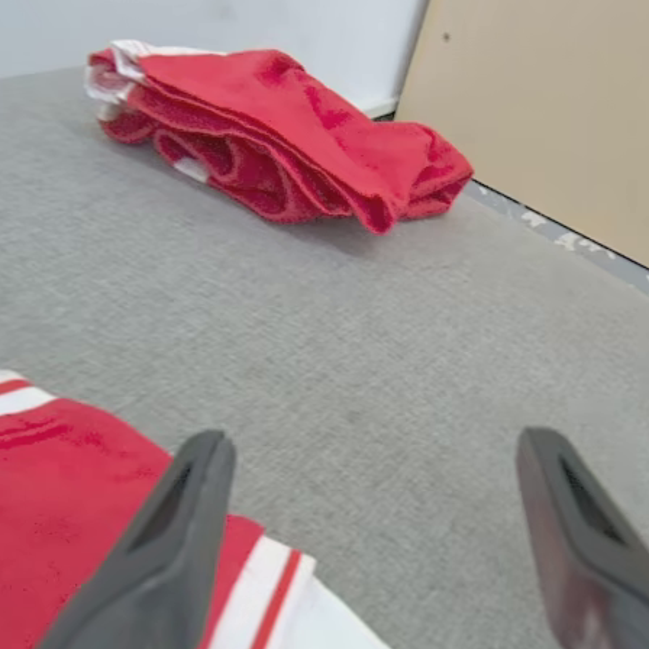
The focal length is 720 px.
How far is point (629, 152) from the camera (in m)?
1.229
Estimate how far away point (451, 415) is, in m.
0.284
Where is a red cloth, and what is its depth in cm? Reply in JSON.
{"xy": [233, 112], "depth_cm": 32.9}
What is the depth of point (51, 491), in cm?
16.7
